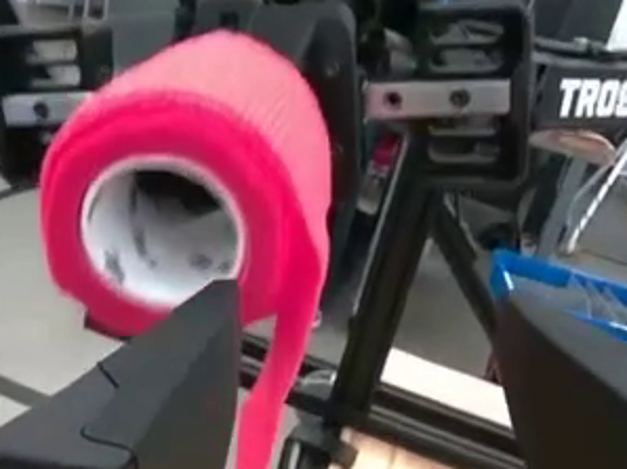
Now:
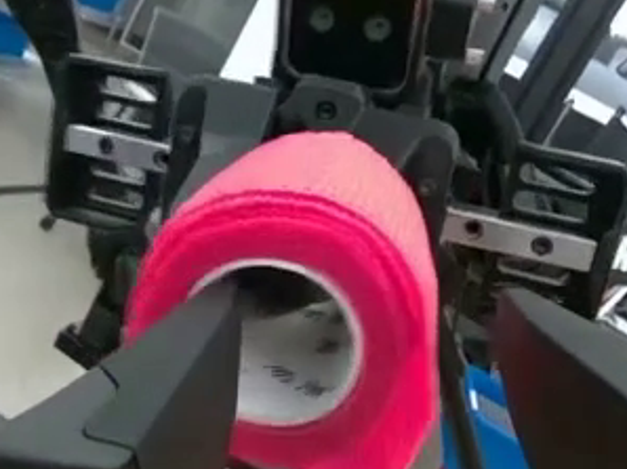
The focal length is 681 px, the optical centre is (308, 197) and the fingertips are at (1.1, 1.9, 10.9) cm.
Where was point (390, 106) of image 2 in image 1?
[291, 1]
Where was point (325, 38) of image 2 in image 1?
out of view
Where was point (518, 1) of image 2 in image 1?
out of view
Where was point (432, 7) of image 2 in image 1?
out of view
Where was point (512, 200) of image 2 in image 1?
[434, 64]
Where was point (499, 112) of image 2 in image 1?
out of view
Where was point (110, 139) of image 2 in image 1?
[43, 102]
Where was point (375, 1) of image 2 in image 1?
out of view
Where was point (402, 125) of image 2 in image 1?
[294, 14]
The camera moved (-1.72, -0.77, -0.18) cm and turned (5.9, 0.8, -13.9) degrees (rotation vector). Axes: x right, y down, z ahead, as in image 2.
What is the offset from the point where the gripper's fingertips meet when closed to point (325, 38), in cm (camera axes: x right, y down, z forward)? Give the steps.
In image 1: out of view, so can't triangulate
Depth by eye ≈ 22.3 cm
Right of the camera = (x - centre x) * depth / focal length = (325 - 308) * 22.3 / 681 = 0.6 cm
Down from the camera = (y - centre y) * depth / focal length = (38 - 197) * 22.3 / 681 = -5.2 cm
From the fingertips = (right, down, depth) - fingertips = (0.6, -5.2, 22.3) - (1.1, 1.9, 10.9) = (-0.5, -7.1, 11.4) cm
Between the fingers? no
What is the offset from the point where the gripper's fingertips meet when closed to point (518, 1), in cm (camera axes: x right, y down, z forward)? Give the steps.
In image 1: out of view, so can't triangulate
Depth by eye ≈ 28.4 cm
Right of the camera = (x - centre x) * depth / focal length = (518 - 308) * 28.4 / 681 = 8.8 cm
Down from the camera = (y - centre y) * depth / focal length = (1 - 197) * 28.4 / 681 = -8.2 cm
From the fingertips = (right, down, depth) - fingertips = (8.8, -8.2, 28.4) - (1.1, 1.9, 10.9) = (7.7, -10.1, 17.5) cm
Between the fingers? no
